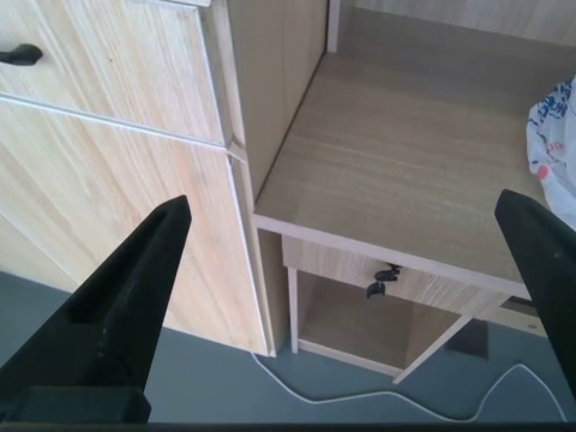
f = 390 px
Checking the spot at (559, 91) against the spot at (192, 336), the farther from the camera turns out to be the spot at (192, 336).
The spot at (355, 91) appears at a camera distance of fifty-six centimetres.
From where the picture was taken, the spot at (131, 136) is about thirty-nine centimetres away.
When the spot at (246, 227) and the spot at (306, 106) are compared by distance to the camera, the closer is the spot at (246, 227).
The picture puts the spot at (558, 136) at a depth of forty-six centimetres.
